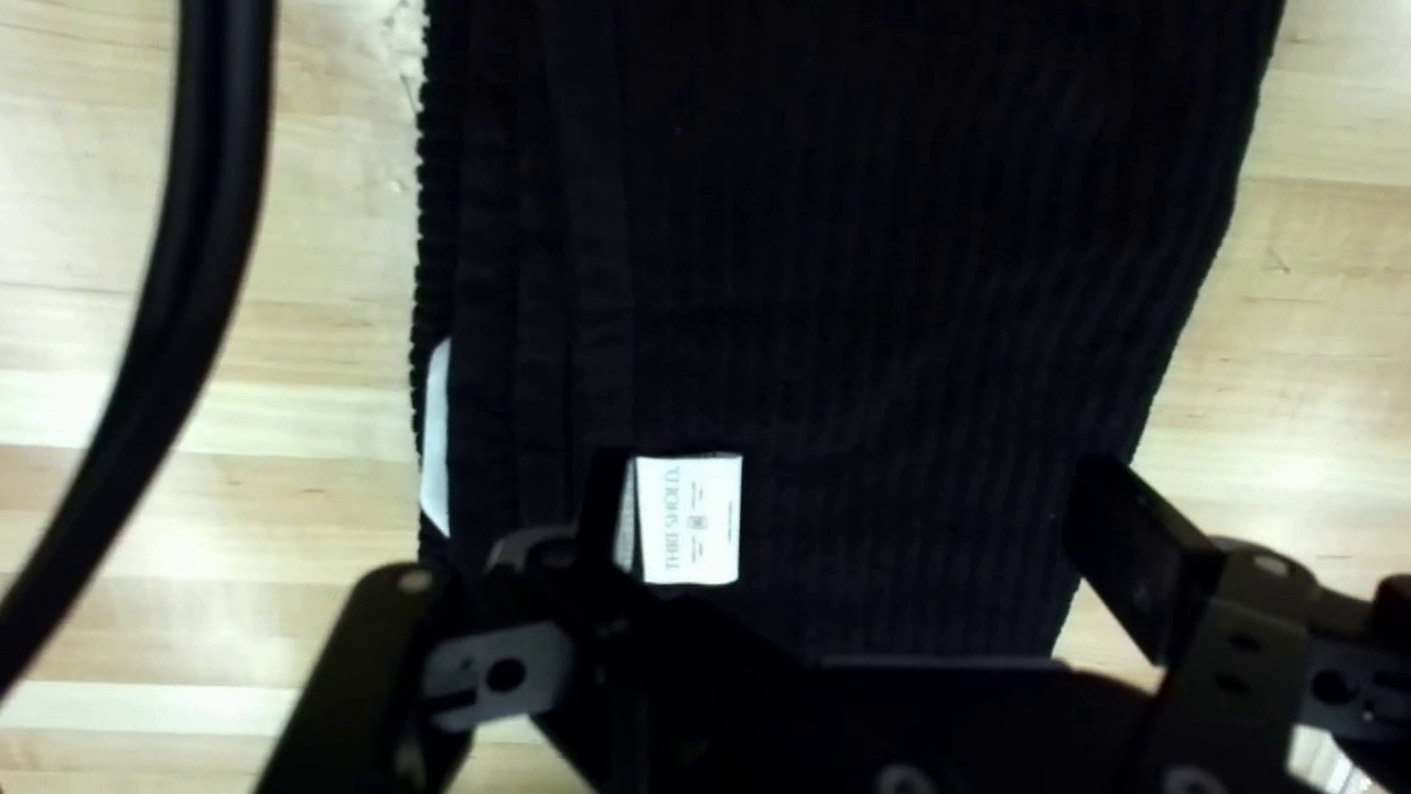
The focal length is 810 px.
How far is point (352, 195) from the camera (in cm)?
21.5
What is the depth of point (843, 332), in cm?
20.7
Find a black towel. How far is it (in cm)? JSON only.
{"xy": [825, 224], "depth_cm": 19.6}
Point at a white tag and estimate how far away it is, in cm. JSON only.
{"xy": [688, 486], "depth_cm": 22.2}
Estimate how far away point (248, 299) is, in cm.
22.7
